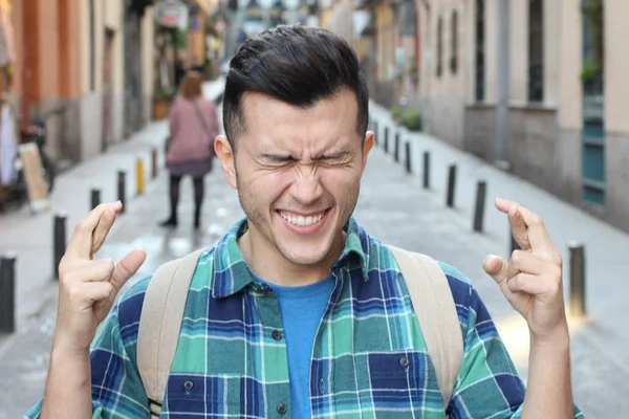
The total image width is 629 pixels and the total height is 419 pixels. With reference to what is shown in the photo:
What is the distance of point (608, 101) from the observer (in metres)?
14.0

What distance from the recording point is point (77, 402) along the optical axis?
2.00 m

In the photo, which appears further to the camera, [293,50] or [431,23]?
[431,23]

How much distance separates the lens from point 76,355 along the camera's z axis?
2.00 meters

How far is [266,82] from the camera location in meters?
2.11

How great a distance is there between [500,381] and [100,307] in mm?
754

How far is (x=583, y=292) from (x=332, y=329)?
21.5ft

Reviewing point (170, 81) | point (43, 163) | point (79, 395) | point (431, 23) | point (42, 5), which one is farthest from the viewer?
point (170, 81)

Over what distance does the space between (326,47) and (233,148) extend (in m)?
0.28

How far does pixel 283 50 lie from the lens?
214 cm

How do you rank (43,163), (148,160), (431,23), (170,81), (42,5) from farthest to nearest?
(170,81), (431,23), (148,160), (42,5), (43,163)

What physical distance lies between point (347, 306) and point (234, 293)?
22 cm

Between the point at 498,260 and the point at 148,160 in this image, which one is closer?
the point at 498,260

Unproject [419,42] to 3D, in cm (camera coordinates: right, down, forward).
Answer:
(333, -528, 3578)

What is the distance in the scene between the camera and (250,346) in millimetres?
2102

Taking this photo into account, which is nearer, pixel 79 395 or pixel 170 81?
pixel 79 395

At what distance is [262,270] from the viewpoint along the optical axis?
2.23 m

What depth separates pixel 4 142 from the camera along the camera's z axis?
14086mm

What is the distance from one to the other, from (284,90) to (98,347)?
0.60 m

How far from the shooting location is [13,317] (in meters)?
7.96

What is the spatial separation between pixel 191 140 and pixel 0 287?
4.80m

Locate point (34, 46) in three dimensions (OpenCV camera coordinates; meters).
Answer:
(-4.96, -2.88, 20.03)

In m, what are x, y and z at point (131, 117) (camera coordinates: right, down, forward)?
(-5.14, -2.58, 31.83)
